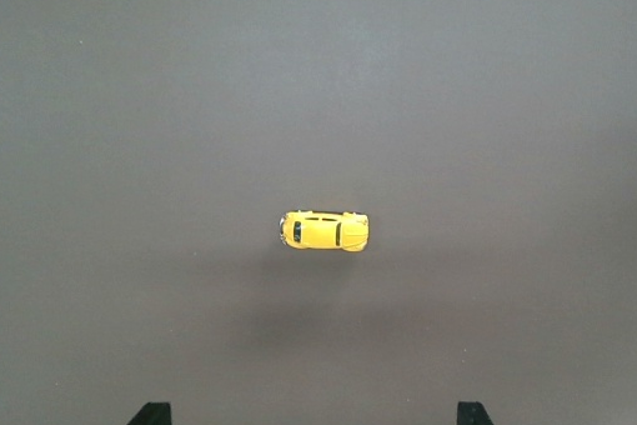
Prompt: Homework: in the wrist camera image, how far above or below the gripper axis is the car?
1) up 2.0 centimetres 2) down 2.0 centimetres
Response: 1)

Prompt: The car: still ahead of the fingertips after they advance 20 centimetres in the direction they face?
1) Yes 2) No
Response: 1)

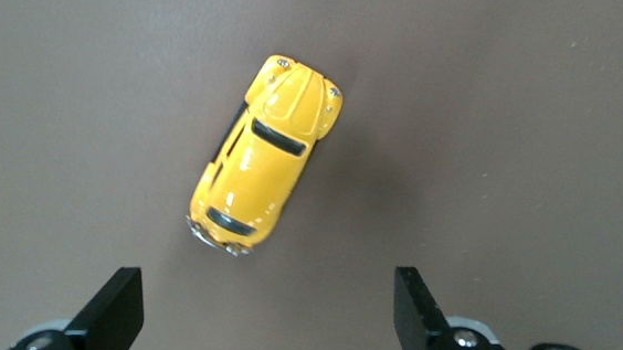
Prompt: Homework: in the wrist camera image, how far above or below the gripper axis is the yellow car at (264, 155)?
1) down 3.8 centimetres 2) up 3.8 centimetres
Response: 2)

Prompt: The yellow car at (264, 155): still ahead of the fingertips after they advance 6 centimetres in the direction they face?
1) Yes 2) No
Response: 2)

